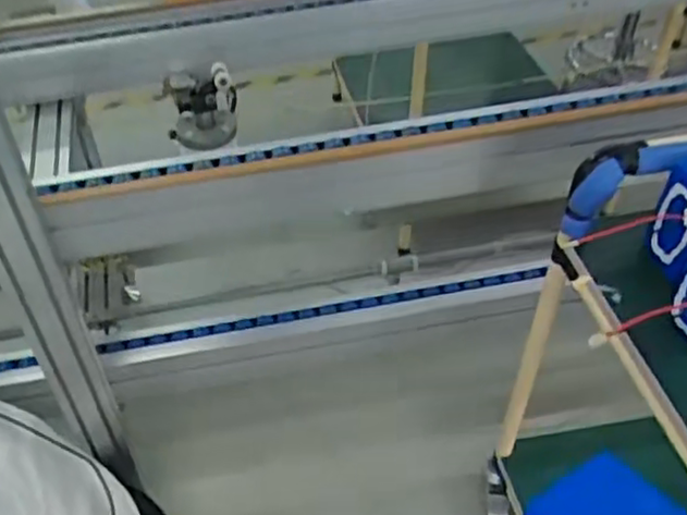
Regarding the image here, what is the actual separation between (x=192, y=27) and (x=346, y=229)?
497 millimetres

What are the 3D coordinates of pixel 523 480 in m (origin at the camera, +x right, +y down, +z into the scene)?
(0.314, 0.396, 1.337)

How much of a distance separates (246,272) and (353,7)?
555mm

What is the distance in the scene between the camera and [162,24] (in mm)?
1243

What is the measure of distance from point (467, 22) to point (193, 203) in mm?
655

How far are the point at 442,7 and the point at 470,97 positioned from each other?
0.913ft

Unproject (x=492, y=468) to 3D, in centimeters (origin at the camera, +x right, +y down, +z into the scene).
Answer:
(27.2, 39.1, 139.0)

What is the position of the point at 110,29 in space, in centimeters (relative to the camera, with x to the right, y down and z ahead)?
(-40.0, -39.0, 122.5)

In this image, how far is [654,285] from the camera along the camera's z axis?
0.898 m

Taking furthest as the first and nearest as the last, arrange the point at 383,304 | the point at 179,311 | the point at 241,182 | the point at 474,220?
the point at 474,220, the point at 179,311, the point at 383,304, the point at 241,182

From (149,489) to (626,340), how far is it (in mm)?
929

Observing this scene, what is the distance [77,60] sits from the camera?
49.07 inches

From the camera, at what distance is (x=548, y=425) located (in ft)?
5.123

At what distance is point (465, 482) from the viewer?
4.891ft

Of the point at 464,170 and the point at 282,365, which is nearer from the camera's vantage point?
the point at 464,170

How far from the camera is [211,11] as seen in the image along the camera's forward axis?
126.1cm

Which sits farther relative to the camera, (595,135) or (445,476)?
(445,476)

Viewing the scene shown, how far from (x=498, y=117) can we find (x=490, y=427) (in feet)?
2.300

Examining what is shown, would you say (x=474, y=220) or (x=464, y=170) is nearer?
(x=464, y=170)

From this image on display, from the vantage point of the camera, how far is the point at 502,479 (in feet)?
4.492

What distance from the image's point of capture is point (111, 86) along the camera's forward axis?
4.260 feet

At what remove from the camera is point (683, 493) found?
130.1 cm

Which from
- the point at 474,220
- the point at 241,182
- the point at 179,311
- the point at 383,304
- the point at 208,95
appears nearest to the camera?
the point at 241,182
